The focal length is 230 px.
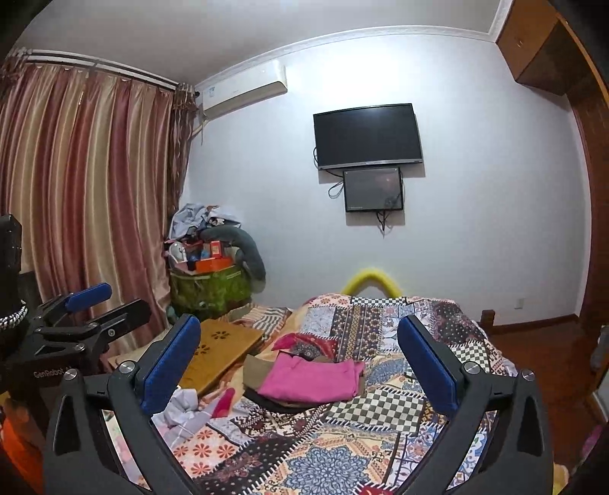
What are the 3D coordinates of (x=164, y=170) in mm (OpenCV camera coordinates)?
(-1211, -743, 1800)

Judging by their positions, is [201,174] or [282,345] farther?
[201,174]

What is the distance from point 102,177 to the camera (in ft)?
3.98

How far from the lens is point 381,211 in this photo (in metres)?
1.53

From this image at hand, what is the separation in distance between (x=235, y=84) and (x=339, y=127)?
3.468 feet

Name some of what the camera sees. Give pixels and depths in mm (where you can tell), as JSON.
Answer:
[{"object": "curtains", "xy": [84, 190]}, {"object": "wooden lap board", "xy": [221, 350], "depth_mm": 817}]

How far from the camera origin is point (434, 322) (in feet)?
2.28

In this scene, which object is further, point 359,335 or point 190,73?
point 190,73

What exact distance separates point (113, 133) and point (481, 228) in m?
2.83

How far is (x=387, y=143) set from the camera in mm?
1369

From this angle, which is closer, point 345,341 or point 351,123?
point 345,341

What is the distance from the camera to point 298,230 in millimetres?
1796

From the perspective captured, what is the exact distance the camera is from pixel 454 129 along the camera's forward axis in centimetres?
121.7

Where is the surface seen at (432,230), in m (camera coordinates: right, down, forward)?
(0.923, -0.146, 1.421)

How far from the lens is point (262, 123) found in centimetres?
176.3

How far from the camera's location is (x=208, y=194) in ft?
6.85

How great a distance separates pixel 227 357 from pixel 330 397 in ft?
1.50

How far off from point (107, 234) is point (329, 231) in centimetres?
164.3
